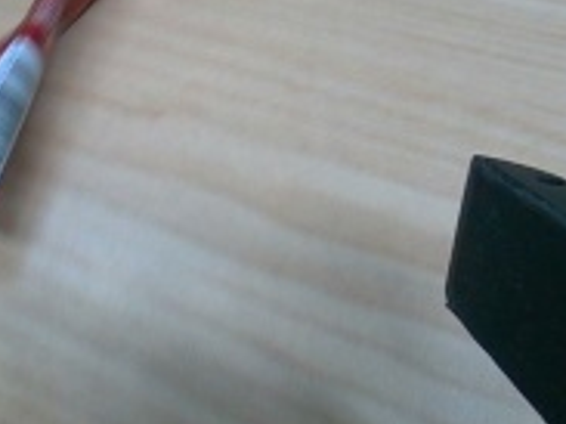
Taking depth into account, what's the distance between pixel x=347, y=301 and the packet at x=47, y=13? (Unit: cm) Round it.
9cm
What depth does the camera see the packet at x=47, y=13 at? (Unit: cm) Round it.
15cm
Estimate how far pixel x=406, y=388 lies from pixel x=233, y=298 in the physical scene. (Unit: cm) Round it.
4cm
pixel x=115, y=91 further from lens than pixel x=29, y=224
yep
